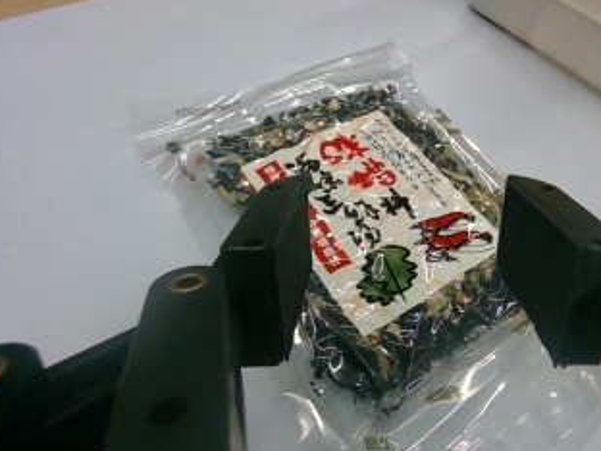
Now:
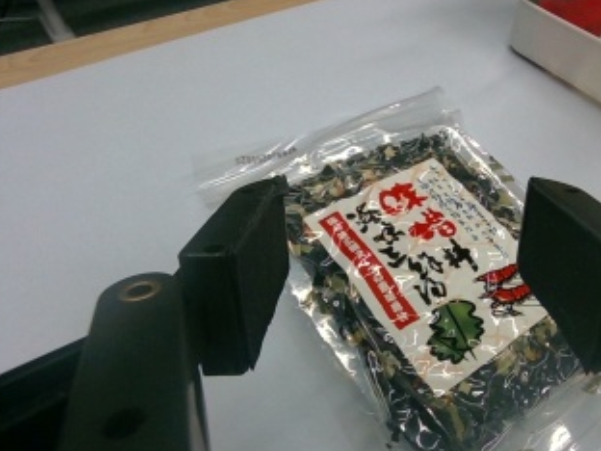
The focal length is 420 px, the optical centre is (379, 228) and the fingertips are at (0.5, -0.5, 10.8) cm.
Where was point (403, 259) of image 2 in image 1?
[339, 206]
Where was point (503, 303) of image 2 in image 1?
[438, 249]
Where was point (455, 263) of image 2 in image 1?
[392, 210]
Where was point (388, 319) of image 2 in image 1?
[319, 263]
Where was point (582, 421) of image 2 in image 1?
[508, 359]
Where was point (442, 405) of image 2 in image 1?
[368, 345]
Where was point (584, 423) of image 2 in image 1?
[509, 360]
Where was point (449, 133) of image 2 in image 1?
[398, 87]
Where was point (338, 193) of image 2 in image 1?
[278, 143]
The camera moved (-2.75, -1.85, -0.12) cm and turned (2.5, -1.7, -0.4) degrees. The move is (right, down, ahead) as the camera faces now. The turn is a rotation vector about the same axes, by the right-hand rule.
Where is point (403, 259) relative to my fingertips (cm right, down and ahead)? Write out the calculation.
In image 1: (339, 206)
Lens distortion: small
With the camera's turn undone = (339, 206) rotated by (-2.5, 1.7, 0.4) degrees = (352, 224)
Parallax in x = 352 − 403 = -51 px
Pixels from centre = 352 − 379 = -27 px
Depth = (focal length × move right − pixels from centre × move ahead) ÷ parallax = (420 × (-2.75) − (-27) × (-0.12)) ÷ (-51) = (-1155 − 3.24) ÷ (-51) = -1158.24 ÷ (-51) = 22.7 cm
Right of the camera = (x − centre x) × depth ÷ focal length = (403 − 379) × 22.7 ÷ 420 = 1.3 cm
Down from the camera = (y − centre y) × depth ÷ focal length = (259 − 228) × 22.7 ÷ 420 = 1.7 cm
Offset = (right, down, depth) − fingertips = (1.3, 1.7, 22.7) − (0.5, -0.5, 10.8) = (0.8, 2.2, 11.9) cm
Would the fingertips close on that exact spot? no
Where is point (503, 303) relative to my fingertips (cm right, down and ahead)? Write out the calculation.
In image 1: (438, 249)
Lens distortion: small
With the camera's turn undone = (438, 249) rotated by (-2.5, 1.7, 0.4) degrees = (451, 268)
Parallax in x = 451 − 503 = -52 px
Pixels from centre = 451 − 379 = 72 px
Depth = (focal length × move right − pixels from centre × move ahead) ÷ parallax = (420 × (-2.75) − 72 × (-0.12)) ÷ (-52) = (-1155 − (-8.64)) ÷ (-52) = -1146.36 ÷ (-52) = 22.0 cm
Right of the camera = (x − centre x) × depth ÷ focal length = (503 − 379) × 22.0 ÷ 420 = 6.5 cm
Down from the camera = (y − centre y) × depth ÷ focal length = (303 − 228) × 22.0 ÷ 420 = 3.9 cm
Offset = (right, down, depth) − fingertips = (6.5, 3.9, 22.0) − (0.5, -0.5, 10.8) = (6.0, 4.4, 11.2) cm
Would the fingertips close on that exact spot? no
